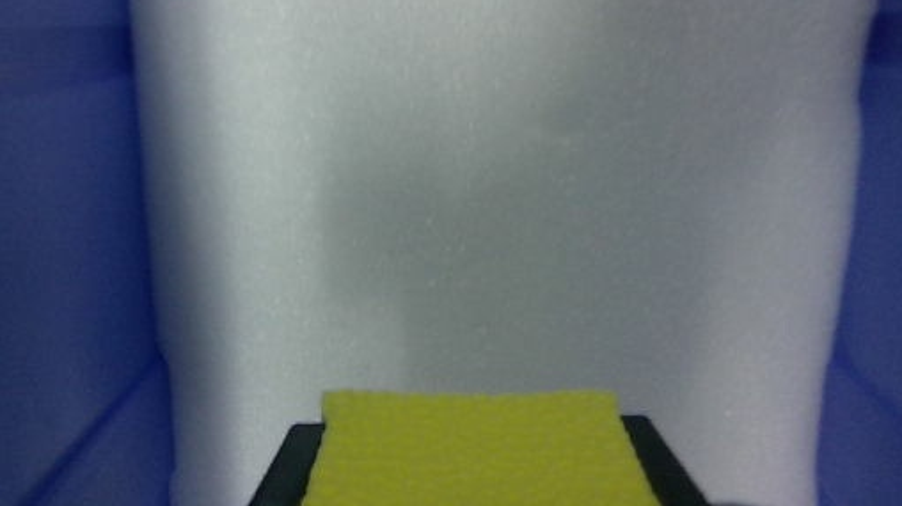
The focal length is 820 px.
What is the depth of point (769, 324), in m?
0.24
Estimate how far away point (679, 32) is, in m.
0.23
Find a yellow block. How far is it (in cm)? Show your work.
Position in the image: (467, 485)
Edge pixels: (306, 491), (652, 491)
Span in pixels = 652 - 306 = 346 px
Physical span ≈ 5.3 cm
Depth = focal length * physical span / span in pixels = 820 * 5.3 / 346 = 12.6 cm
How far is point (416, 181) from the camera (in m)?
0.24
